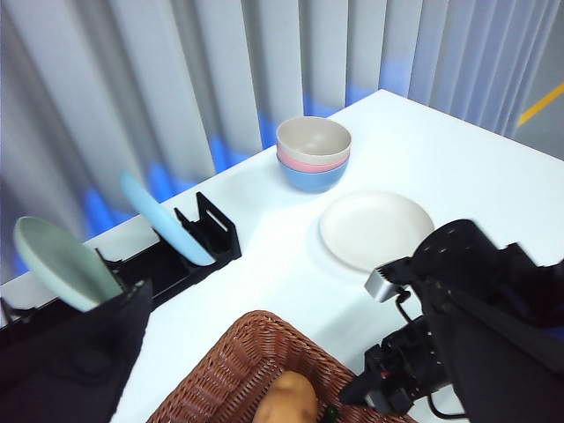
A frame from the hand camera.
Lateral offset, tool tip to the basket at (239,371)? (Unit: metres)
Around 0.063 m to the left.
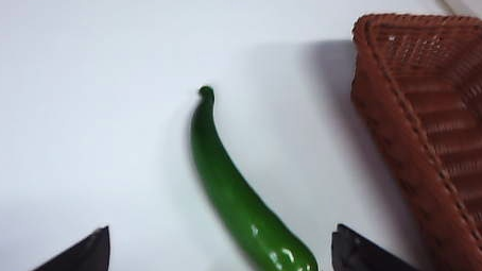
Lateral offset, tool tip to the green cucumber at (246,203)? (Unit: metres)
Around 0.015 m to the right.
